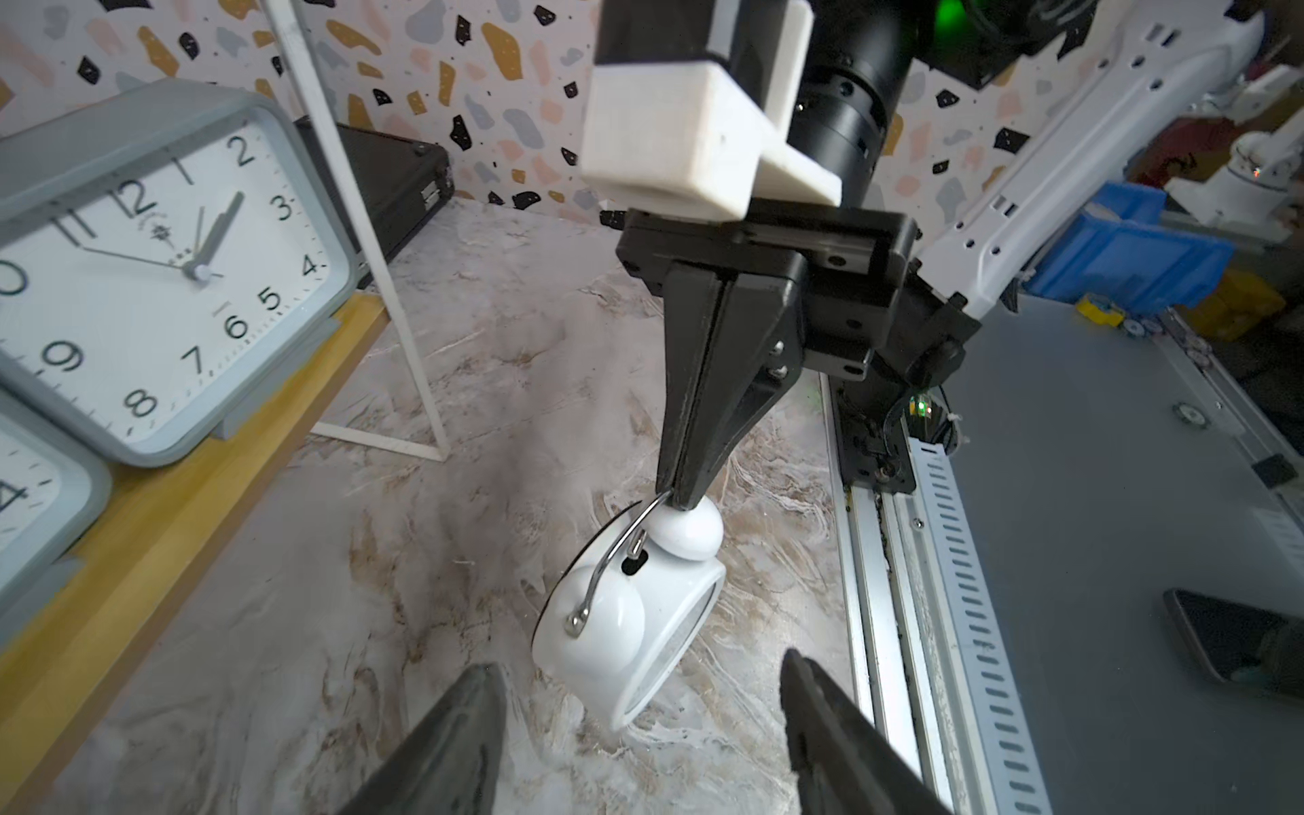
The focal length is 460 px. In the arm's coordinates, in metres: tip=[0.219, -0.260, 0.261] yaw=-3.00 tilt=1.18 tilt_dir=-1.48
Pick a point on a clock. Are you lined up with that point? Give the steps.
Clock: at (178, 264)
Where the gripper would land if it went straight down: (605, 786)
Offset right in the image ≈ -0.188 m
Offset up in the image ≈ 0.146 m
Image right, in the arm's axes = (cos(yaw), sin(yaw)) = (cos(-3.00), sin(-3.00)) = (-0.990, -0.141)
Image up, in the arm's axes = (-sin(yaw), cos(yaw)) = (0.141, -0.990)
Move = offset right × image right + offset up × image up = -0.188 × (-0.990, -0.141) + 0.146 × (0.141, -0.990) = (0.207, -0.118) m
New position = tip + move = (0.219, -0.260) + (0.207, -0.118) = (0.426, -0.378) m
Length of the move = √(0.207² + (-0.118)²) = 0.238 m
Lined up (within 0.02 m)? 0.238 ≥ 0.02, so no
